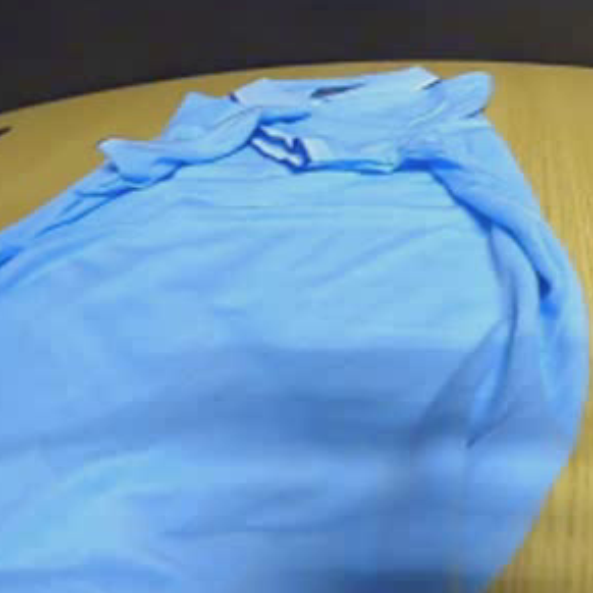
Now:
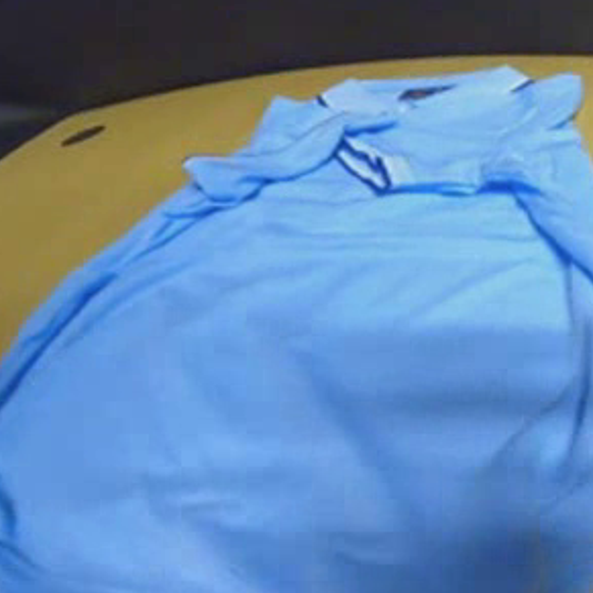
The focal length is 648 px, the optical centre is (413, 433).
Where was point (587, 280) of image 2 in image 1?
[510, 239]
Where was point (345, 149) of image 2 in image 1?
[260, 136]
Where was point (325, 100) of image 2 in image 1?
[237, 97]
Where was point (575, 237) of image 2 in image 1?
[496, 202]
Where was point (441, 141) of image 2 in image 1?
[355, 129]
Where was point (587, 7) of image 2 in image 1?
[496, 15]
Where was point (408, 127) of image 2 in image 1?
[322, 117]
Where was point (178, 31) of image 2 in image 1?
[92, 32]
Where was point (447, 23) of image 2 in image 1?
[357, 30]
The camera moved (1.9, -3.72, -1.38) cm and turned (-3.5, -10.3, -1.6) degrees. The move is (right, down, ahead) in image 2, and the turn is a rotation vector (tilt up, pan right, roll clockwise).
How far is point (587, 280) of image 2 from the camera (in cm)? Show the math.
Same point in image 1: (510, 239)
Lens distortion: too large to triangulate
Estimated depth: about 28.4 cm
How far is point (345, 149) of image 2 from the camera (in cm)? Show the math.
Same point in image 1: (260, 136)
Lens distortion: too large to triangulate
Estimated depth: about 42.6 cm
